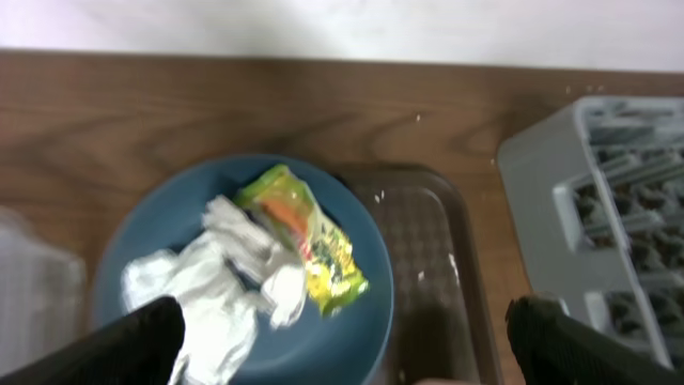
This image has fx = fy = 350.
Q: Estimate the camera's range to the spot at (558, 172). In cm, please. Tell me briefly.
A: It's roughly 31.1 centimeters from the lens.
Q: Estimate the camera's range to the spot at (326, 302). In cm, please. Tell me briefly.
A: It's roughly 27.8 centimeters from the lens.
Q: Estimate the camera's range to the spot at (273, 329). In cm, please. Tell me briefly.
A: It's roughly 27.3 centimeters from the lens.
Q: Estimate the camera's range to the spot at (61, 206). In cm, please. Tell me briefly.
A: It's roughly 26.8 centimeters from the lens.
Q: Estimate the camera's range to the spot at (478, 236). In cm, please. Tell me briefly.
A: It's roughly 34.9 centimeters from the lens.
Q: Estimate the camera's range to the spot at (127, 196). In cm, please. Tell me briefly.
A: It's roughly 28.2 centimeters from the lens.
